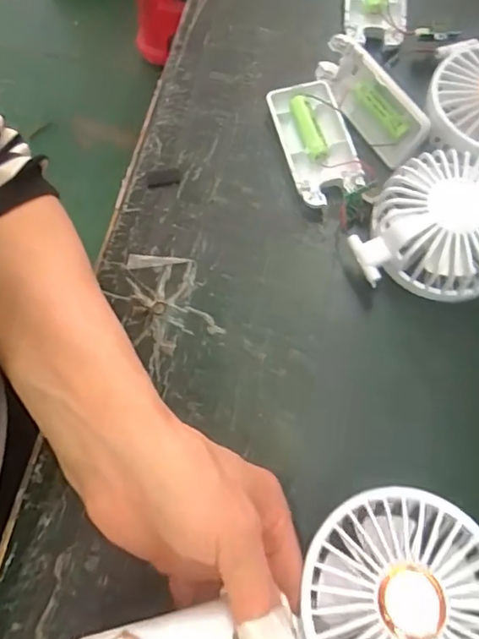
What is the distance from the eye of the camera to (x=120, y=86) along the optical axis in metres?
1.75

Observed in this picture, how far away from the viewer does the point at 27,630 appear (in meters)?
0.30

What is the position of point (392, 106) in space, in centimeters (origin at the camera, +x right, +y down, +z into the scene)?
(9.9, -13.8, 33.9)

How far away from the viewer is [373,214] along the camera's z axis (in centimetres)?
33.1

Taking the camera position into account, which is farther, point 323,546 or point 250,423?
point 250,423

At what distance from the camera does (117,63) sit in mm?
1699

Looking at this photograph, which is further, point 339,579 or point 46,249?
point 46,249

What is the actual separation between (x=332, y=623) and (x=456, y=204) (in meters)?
0.21

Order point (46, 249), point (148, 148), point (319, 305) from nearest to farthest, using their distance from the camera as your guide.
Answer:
1. point (46, 249)
2. point (319, 305)
3. point (148, 148)

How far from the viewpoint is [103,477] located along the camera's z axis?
250mm

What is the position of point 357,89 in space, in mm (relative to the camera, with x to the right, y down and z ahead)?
(79, -155, 352)

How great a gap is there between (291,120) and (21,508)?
283mm

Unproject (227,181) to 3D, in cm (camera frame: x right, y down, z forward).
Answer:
(-0.8, -9.3, 36.5)

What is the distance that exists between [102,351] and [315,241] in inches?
6.02

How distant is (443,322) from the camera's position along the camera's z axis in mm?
332

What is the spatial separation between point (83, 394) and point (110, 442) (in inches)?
1.05

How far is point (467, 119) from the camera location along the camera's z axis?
0.33m

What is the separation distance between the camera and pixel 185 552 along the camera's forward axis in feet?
0.79

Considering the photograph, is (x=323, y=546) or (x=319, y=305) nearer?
(x=323, y=546)

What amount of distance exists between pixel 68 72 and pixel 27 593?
1854mm

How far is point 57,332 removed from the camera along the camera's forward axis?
27.3 cm

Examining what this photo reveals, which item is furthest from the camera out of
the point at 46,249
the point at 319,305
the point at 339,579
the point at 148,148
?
the point at 148,148

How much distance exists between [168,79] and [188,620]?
1.096ft
